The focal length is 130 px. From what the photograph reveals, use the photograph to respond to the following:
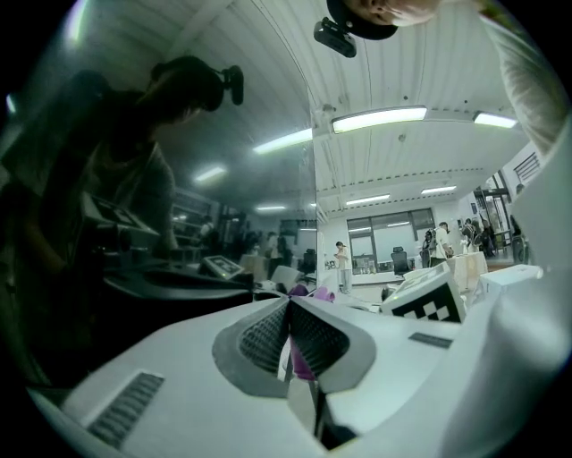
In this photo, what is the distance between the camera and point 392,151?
1.884 m

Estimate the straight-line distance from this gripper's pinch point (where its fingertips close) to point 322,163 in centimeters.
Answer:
271.0

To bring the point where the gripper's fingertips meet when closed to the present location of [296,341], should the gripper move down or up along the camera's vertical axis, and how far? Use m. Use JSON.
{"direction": "down", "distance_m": 0.031}

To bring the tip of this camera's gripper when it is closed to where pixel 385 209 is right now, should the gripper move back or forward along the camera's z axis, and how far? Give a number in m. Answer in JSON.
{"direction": "forward", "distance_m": 3.881}

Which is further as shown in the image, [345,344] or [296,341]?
[296,341]

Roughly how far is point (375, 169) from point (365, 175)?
0.900 ft

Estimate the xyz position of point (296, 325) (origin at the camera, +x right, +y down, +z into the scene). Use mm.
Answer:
(7, 75, 94)

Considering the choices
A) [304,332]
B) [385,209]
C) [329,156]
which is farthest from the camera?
[385,209]

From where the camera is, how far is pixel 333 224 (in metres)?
4.552

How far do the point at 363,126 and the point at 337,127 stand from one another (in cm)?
30.2

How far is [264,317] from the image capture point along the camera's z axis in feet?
0.251

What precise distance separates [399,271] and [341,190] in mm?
2751

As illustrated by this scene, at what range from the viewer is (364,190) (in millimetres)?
2973

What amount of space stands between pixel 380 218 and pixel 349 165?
2.705 meters

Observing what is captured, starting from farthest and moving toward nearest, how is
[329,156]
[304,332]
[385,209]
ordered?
[385,209] → [329,156] → [304,332]

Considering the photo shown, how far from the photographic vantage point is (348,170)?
255.1cm

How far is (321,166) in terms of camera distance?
2483 millimetres

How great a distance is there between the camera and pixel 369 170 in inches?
97.84

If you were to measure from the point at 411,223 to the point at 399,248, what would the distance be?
124.9 cm

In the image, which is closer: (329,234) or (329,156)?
(329,156)

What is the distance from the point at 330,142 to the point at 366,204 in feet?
10.052

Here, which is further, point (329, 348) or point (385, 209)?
point (385, 209)

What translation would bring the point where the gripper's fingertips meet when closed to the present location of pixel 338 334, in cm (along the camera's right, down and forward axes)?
(1.9, 0.1, -5.2)

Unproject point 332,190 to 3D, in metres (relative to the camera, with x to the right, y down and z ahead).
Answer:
(1.178, -1.010, 3.289)

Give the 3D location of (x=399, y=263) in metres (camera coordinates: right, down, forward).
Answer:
(3.085, 0.912, 3.041)

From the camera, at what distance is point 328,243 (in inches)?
174.96

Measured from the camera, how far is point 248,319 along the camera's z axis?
0.234 feet
